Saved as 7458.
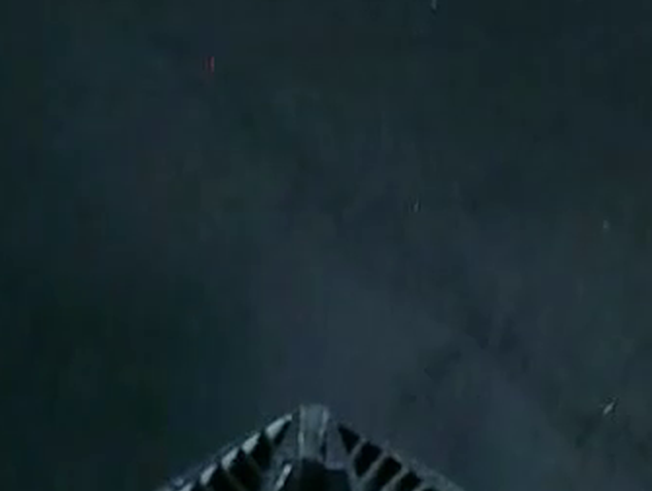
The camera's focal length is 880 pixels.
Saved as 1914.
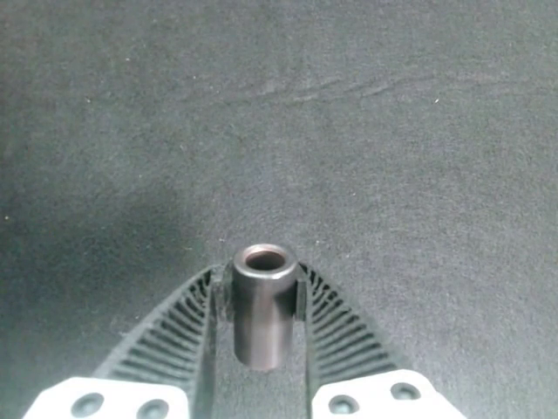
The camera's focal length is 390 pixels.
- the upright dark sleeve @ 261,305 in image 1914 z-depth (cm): 11.6
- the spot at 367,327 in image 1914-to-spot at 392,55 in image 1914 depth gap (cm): 12.9
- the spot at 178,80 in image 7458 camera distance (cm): 23.7
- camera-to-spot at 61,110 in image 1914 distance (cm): 18.3
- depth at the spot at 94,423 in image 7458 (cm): 18.1
